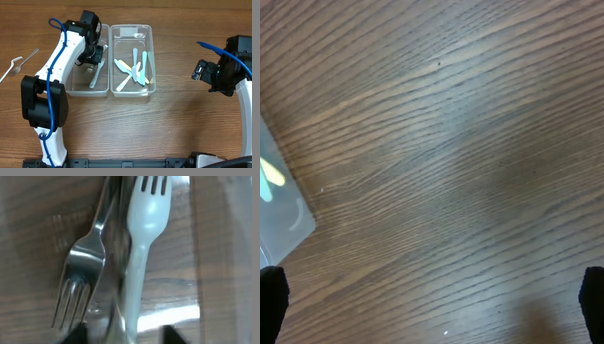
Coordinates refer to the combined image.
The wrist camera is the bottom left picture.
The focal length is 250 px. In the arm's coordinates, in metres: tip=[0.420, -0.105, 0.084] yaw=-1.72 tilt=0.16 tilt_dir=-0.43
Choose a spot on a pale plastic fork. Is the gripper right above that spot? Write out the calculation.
Pale plastic fork: at (148, 213)
Where the gripper would land: (119, 259)
Offset right in the picture ≈ 0.017 m
Offset up in the picture ≈ 0.034 m
Picture right, in the arm's axes = (cos(yaw), sin(yaw)) = (cos(-1.72), sin(-1.72)) = (-0.149, -0.989)
Picture up, in the arm's axes = (-sin(yaw), cos(yaw)) = (0.989, -0.149)
Move = offset right × picture right + offset up × picture up = 0.017 × (-0.149, -0.989) + 0.034 × (0.989, -0.149) = (0.031, -0.022) m
Target = tip + move = (0.420, -0.105) + (0.031, -0.022) = (0.451, -0.127) m
Length of the move = √(0.031² + (-0.022)²) = 0.038 m
Lined up (within 0.02 m)? 0.038 ≥ 0.02, so no
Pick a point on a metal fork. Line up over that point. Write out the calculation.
Metal fork: at (80, 271)
Where the gripper would land: (119, 259)
Offset right in the picture ≈ -0.026 m
Offset up in the picture ≈ -0.007 m
Picture right, in the arm's axes = (cos(yaw), sin(yaw)) = (cos(-1.72), sin(-1.72)) = (-0.149, -0.989)
Picture up, in the arm's axes = (-sin(yaw), cos(yaw)) = (0.989, -0.149)
Move = offset right × picture right + offset up × picture up = -0.026 × (-0.149, -0.989) + (-0.007) × (0.989, -0.149) = (-0.003, 0.027) m
Target = tip + move = (0.420, -0.105) + (-0.003, 0.027) = (0.417, -0.078) m
Length of the move = √((-0.003)² + 0.027²) = 0.027 m
Lined up before the move (within 0.02 m)? 0.027 ≥ 0.02, so no
